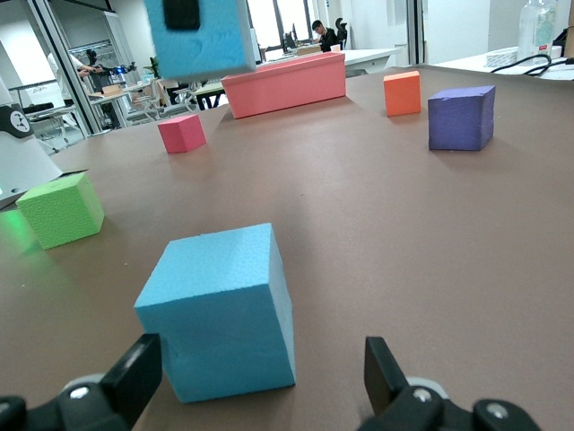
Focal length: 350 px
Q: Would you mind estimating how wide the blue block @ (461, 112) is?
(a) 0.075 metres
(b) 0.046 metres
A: (a)
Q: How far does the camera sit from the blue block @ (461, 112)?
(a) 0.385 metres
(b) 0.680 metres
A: (a)
